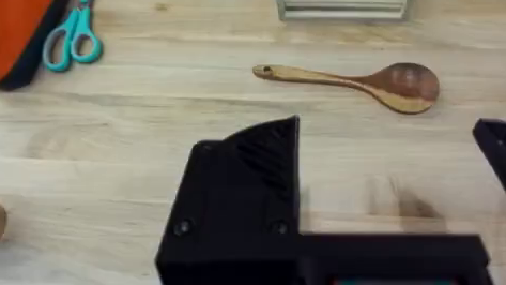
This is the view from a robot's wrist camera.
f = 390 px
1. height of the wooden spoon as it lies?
~1.6 cm
